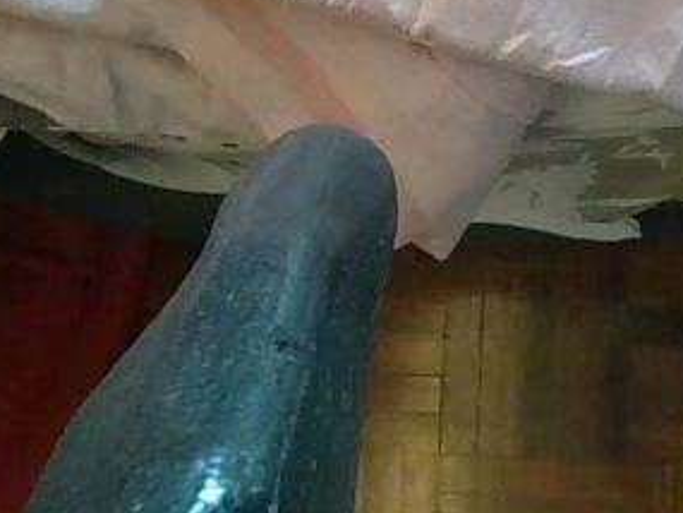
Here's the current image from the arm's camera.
Q1. Now find how far the surface at <665, 154> is from the surface at <475, 423>.
A1. 13.9 inches

Q2. Quick one: depth of the surface at <631, 204>?
A2. 16.6 inches

Q3. Which has the larger distance to the camera, the surface at <590, 56> or the surface at <475, 423>?
A3. the surface at <475, 423>

Q4. Does the surface at <156, 10> appear closer to the camera than the surface at <614, 394> in this picture?
A4. yes

Q5. Estimate depth: the surface at <677, 449>.
A5. 24.8 inches

Q6. How far does the surface at <665, 154> lie from the point of view of this shot?
A6. 14.1 inches

Q7. The surface at <156, 10> to the surface at <631, 204>, how far?
A7. 9.6 inches

